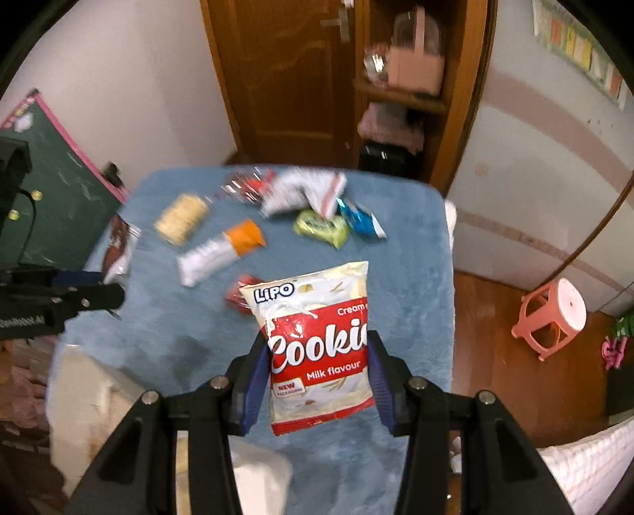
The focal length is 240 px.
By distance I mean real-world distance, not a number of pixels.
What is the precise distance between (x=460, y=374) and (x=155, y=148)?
5.707 ft

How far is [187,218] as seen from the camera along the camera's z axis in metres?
0.340

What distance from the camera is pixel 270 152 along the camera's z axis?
153.5cm

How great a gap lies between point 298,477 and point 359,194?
1.297 feet

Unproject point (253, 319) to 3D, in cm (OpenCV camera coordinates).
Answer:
(-7.6, 5.6, 27.8)

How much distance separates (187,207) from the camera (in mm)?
352

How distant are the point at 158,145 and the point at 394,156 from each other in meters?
1.122

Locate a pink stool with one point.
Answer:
(553,317)

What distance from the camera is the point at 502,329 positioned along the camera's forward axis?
0.881 meters

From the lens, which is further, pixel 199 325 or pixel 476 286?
pixel 476 286

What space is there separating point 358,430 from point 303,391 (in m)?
0.159

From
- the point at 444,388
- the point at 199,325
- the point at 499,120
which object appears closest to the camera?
the point at 444,388

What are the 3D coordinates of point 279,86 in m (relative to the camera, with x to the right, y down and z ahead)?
(-0.216, -1.069, 1.082)

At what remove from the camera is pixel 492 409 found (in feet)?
0.178

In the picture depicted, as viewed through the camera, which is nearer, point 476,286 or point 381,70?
point 381,70

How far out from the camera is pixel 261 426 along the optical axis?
215 millimetres

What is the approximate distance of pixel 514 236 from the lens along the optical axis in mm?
731

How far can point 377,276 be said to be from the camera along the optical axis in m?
0.296
